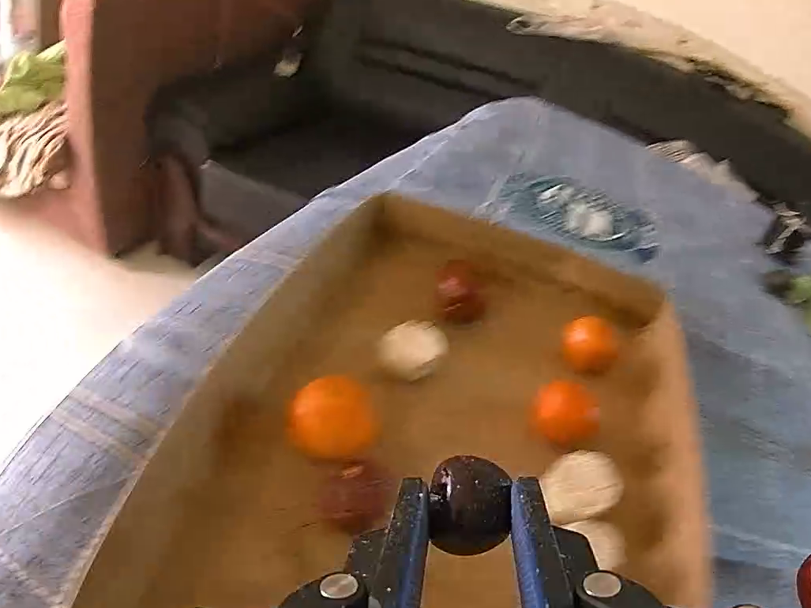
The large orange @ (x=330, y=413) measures 3.6 centimetres across.
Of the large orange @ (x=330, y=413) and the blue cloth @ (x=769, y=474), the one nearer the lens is the large orange.
